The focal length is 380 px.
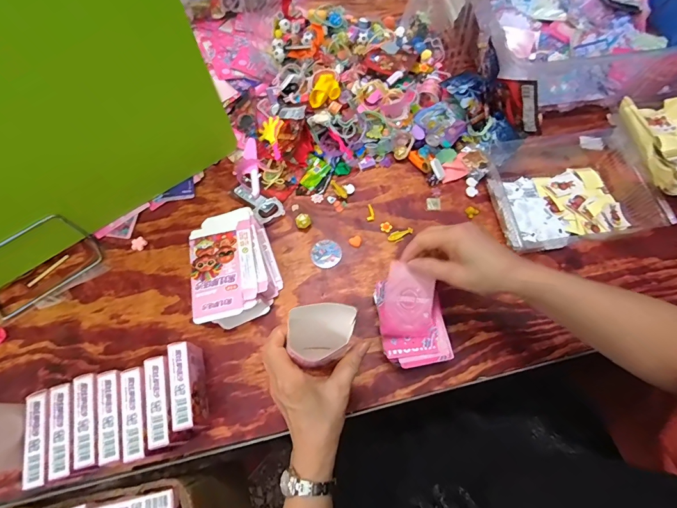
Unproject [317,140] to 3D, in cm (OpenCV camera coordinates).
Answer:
(-3.3, -18.2, 60.5)

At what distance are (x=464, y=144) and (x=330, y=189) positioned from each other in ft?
0.741

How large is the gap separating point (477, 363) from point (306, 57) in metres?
0.542

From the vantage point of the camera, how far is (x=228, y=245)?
0.512m

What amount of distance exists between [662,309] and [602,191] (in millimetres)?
270

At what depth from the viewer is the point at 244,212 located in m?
0.536

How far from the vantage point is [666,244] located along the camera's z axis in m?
0.534

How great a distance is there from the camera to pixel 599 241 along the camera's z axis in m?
0.532

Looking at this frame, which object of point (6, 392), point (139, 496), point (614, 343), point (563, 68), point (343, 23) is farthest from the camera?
point (343, 23)

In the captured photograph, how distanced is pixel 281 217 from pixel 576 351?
433 mm

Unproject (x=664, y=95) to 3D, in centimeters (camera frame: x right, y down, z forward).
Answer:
(53.0, -25.9, 61.4)

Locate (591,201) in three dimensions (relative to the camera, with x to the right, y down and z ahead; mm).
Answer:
(369, -76, 552)

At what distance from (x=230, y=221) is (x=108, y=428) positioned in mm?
281

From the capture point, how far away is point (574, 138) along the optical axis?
61.2 centimetres

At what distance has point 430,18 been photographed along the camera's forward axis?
0.652 m

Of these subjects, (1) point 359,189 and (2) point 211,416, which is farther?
(1) point 359,189

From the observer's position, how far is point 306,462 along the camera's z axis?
1.170ft

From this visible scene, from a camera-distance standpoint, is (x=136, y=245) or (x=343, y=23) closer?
(x=136, y=245)

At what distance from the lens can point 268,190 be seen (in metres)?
0.590

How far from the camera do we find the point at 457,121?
0.585m

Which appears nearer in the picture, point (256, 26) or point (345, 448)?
point (345, 448)

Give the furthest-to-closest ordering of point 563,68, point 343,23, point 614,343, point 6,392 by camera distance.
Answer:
point 343,23 > point 563,68 > point 6,392 > point 614,343

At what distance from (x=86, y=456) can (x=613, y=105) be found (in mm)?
828
